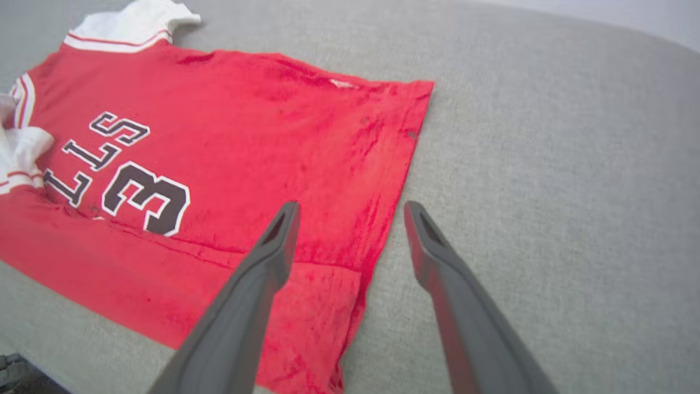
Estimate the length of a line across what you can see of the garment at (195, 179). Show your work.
True span ≈ 25.9 cm
Endpoints: (147, 335), (236, 52)
Apparent span = √((236 − 147)² + (335 − 52)²) = 297 px
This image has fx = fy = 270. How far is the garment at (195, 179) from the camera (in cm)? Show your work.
Depth = focal length × true span / apparent span = 270 × 25.9 / 297 = 23.5 cm
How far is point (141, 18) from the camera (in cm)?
31.8
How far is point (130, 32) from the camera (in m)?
0.312
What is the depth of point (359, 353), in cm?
15.9
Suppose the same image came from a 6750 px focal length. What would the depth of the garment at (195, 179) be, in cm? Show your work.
Depth = focal length × true span / apparent span = 6750 × 25.9 / 297 = 588.6 cm
